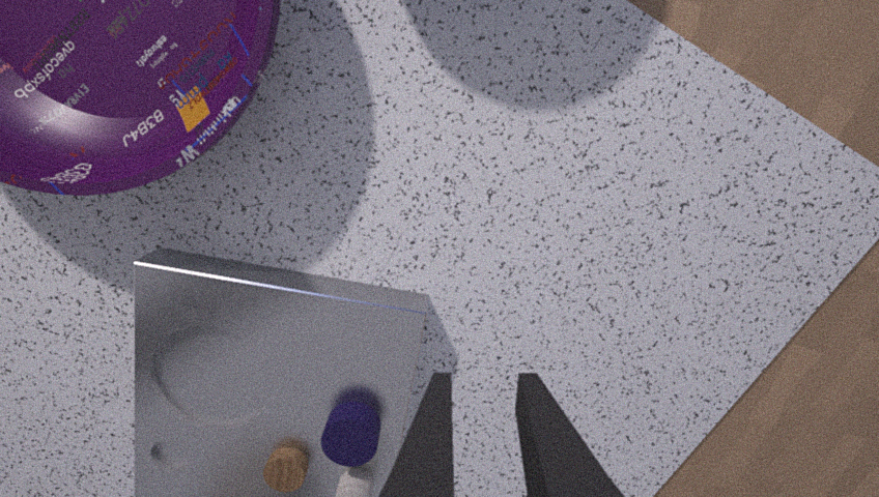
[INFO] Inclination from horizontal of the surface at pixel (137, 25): 0°
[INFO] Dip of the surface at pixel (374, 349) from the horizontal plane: 0°
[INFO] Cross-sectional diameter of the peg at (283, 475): 1.7 centimeters
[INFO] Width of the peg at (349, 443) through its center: 2.2 centimeters
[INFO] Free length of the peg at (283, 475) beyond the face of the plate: 0.7 centimeters
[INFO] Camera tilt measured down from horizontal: 72°
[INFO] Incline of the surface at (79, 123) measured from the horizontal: 34°
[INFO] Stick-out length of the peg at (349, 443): 1.1 centimeters
